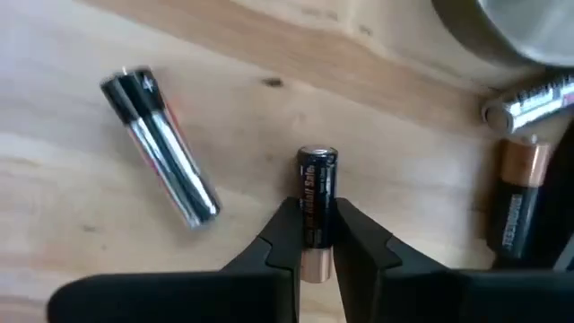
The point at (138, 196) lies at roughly 0.095 m from the camera.
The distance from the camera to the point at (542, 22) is 0.093 m.
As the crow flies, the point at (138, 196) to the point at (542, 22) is 0.142 m.
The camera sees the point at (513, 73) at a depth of 0.104 m.
